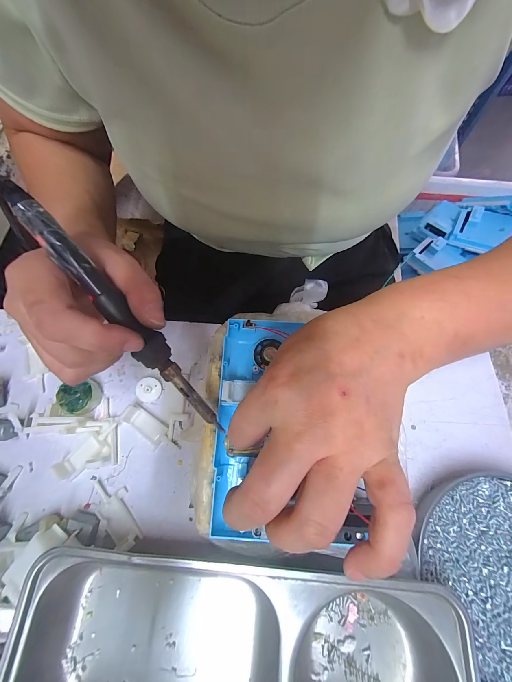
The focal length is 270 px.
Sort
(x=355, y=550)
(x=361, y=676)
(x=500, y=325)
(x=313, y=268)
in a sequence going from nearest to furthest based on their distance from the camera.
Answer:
1. (x=355, y=550)
2. (x=500, y=325)
3. (x=361, y=676)
4. (x=313, y=268)

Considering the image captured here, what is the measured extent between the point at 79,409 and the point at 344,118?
29.7cm

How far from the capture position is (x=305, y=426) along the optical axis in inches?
4.76

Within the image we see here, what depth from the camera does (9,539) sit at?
20.9cm

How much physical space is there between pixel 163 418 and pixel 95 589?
12.9 centimetres

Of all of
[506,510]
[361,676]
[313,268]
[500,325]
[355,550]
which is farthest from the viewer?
[313,268]

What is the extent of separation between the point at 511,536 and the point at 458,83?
0.313 m

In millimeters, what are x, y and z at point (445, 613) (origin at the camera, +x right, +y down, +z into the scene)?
(119, 171, 167)

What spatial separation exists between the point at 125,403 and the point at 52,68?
0.877 ft

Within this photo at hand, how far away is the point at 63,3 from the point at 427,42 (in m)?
0.198

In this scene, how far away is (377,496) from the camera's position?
0.117 meters

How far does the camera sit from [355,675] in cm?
18.2

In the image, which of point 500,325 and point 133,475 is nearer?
point 500,325

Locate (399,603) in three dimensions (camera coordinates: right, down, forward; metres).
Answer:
(0.102, 0.186, 0.188)

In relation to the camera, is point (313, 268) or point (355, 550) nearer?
point (355, 550)

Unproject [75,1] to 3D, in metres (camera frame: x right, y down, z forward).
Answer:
(-0.097, -0.184, 0.143)

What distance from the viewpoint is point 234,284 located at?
0.333 m

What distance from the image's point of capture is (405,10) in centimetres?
12.2

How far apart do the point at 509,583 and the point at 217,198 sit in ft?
1.198

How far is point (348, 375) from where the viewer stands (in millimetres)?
133

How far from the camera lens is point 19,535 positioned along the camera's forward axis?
0.670 feet

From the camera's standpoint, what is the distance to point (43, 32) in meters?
0.172
